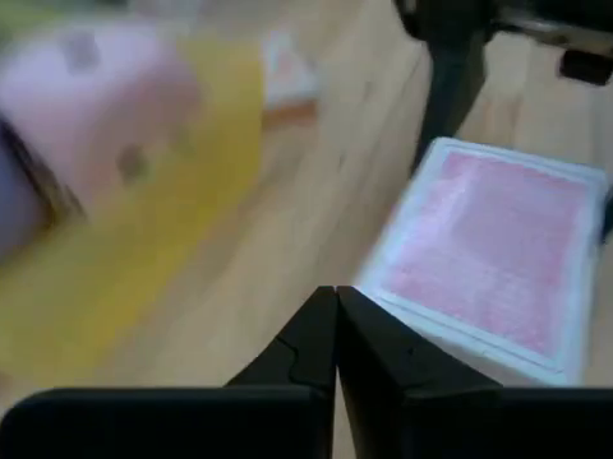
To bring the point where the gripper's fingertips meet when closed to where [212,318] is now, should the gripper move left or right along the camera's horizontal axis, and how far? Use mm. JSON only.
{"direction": "left", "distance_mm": 51}

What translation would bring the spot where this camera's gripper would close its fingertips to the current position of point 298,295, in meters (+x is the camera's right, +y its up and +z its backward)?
(-0.013, -0.010, -0.082)

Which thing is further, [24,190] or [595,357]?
[24,190]

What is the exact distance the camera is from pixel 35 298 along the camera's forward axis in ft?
0.638

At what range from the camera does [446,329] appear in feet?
0.402

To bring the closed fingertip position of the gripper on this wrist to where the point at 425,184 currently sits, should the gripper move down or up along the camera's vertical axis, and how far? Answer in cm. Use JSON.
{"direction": "up", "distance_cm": 3.7}

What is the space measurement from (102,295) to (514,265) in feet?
0.564

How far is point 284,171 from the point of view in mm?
247

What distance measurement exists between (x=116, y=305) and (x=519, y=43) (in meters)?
0.346

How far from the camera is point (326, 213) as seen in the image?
0.224 m

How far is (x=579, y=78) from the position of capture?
0.172m

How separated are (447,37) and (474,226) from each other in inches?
3.38

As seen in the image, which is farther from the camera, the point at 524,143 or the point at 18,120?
the point at 524,143

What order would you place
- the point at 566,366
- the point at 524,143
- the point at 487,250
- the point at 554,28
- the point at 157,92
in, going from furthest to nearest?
the point at 524,143
the point at 157,92
the point at 554,28
the point at 487,250
the point at 566,366

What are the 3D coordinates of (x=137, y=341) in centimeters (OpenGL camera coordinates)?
(-7.5, -4.9, -18.0)

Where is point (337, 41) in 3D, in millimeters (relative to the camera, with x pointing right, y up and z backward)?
(26, 159, -349)

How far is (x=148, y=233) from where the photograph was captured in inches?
8.37

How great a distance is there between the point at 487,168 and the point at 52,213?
0.225 meters

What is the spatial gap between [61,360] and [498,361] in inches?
6.76

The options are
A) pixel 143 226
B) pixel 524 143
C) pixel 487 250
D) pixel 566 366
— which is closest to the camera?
pixel 566 366

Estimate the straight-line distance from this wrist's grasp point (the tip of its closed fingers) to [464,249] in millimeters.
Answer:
53

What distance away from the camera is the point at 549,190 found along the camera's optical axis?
0.150 m

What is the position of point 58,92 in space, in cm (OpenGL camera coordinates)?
(-10.3, 5.7, -16.9)

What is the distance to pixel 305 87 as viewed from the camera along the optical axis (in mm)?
273

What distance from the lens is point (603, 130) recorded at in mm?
257

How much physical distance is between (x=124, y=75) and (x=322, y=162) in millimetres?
118
